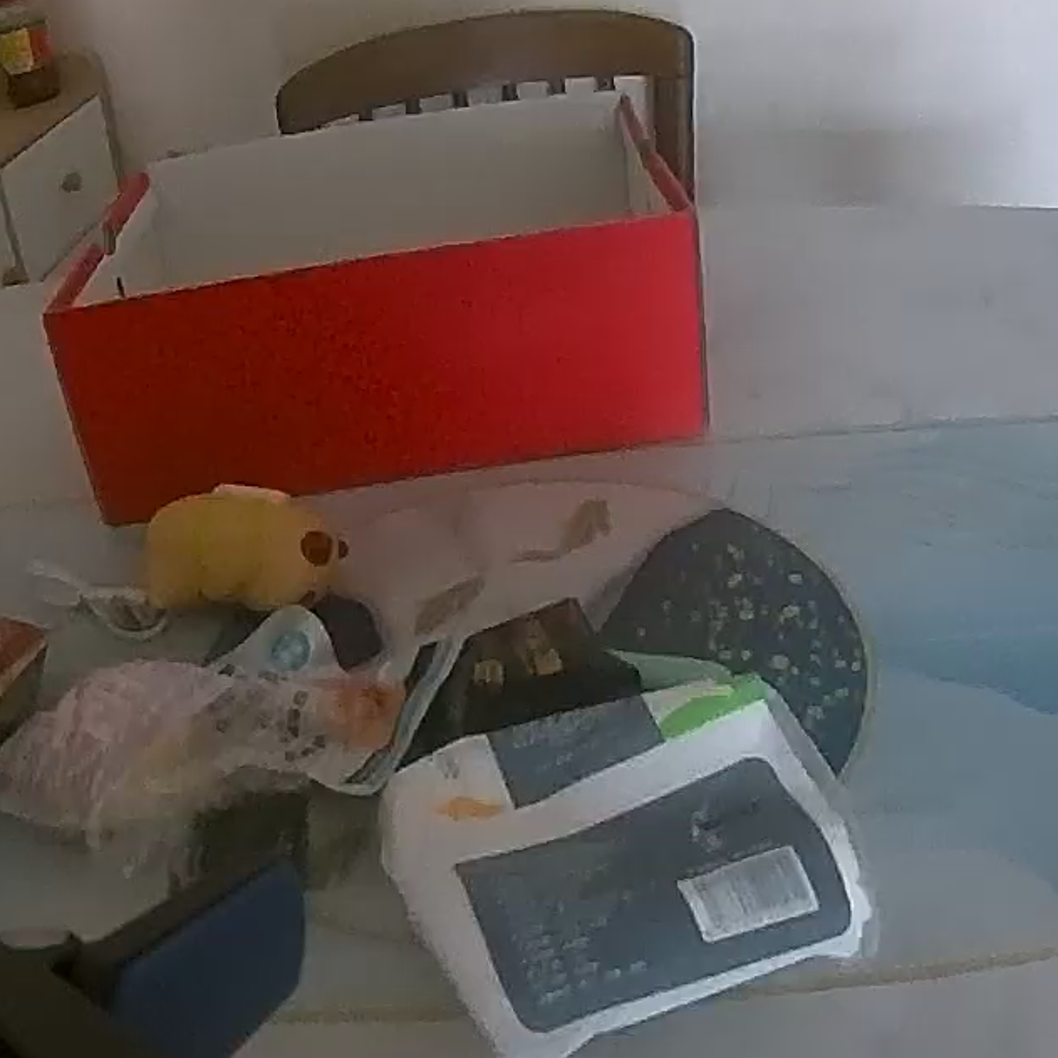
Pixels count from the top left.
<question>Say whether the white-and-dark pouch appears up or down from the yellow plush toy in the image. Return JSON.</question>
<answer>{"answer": "down"}</answer>
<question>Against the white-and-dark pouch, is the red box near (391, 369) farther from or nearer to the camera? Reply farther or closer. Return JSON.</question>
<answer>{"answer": "farther"}</answer>
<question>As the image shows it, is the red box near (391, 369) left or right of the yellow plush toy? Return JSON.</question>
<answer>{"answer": "right"}</answer>
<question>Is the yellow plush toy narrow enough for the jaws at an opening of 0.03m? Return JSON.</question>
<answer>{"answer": false}</answer>
